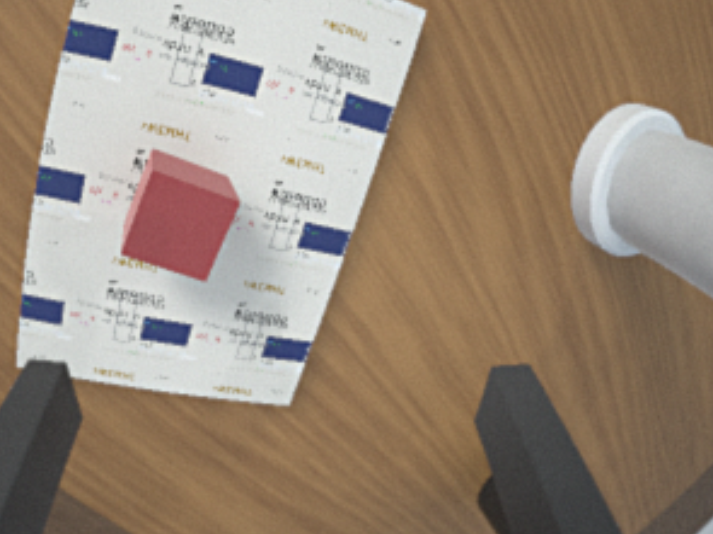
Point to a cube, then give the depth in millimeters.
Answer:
[180,216], 183 millimeters

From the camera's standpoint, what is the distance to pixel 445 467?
0.364m

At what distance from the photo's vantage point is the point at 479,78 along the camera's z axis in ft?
0.815

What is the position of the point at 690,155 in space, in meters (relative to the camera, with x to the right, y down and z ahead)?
(0.170, -0.052, 0.241)

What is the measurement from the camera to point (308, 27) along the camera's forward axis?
20.2 centimetres

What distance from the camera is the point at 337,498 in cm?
34.1

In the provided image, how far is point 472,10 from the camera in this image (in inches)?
9.16

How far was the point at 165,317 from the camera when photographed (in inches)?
9.21

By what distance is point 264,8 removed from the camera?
7.60 inches

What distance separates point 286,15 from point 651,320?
0.342 m

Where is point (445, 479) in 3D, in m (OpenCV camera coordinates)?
(0.066, 0.151, 0.371)

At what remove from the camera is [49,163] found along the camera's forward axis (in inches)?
7.41

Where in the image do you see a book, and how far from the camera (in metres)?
(230, 105), 0.205 metres

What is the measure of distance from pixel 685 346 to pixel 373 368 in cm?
30.2
